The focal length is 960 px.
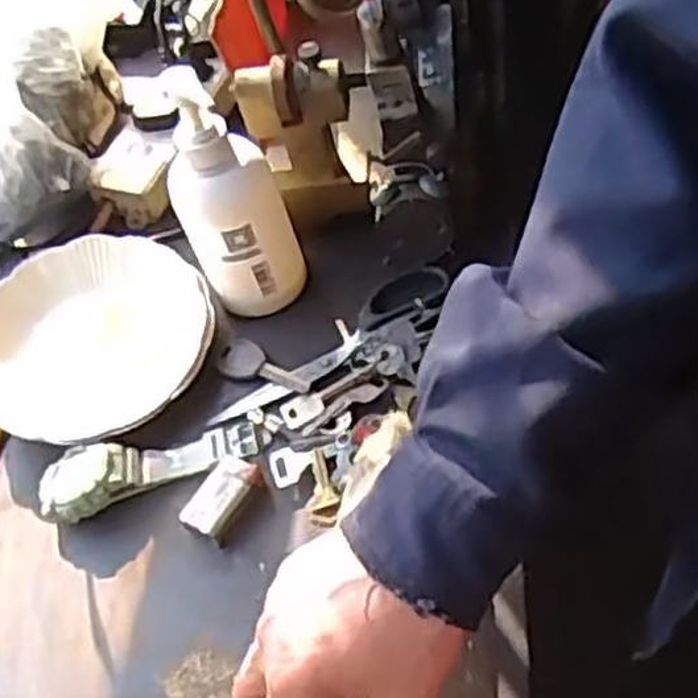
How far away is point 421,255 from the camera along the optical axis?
24.54 inches

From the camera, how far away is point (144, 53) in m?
0.795

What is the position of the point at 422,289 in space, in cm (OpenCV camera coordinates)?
(4.8, -3.8, 61.0)

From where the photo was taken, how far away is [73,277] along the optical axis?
0.646 meters

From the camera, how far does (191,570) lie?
21.23 inches

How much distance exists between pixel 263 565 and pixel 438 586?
0.168m

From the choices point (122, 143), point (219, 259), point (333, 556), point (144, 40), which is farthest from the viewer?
point (144, 40)

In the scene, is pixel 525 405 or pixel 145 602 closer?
pixel 525 405

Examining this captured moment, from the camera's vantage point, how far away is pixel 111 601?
0.545 metres

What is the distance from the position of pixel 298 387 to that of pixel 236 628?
145 mm

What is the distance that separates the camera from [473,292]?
41.4 centimetres

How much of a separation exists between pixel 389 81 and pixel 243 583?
0.951ft

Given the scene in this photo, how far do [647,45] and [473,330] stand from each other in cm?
13.4

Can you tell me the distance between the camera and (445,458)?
0.400 metres

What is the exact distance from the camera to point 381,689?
40.1 cm

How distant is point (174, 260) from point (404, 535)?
32.4 centimetres

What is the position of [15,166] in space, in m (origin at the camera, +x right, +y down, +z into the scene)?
(-0.211, -0.118, 0.631)

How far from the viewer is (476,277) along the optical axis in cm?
42.0

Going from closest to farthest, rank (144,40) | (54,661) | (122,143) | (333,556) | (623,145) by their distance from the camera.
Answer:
(623,145), (333,556), (54,661), (122,143), (144,40)

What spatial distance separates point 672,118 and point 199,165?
0.291 m

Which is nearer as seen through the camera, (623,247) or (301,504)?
(623,247)

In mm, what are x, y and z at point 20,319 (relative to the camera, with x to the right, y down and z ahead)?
(-205, -20, 632)

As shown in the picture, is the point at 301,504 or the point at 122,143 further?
the point at 122,143
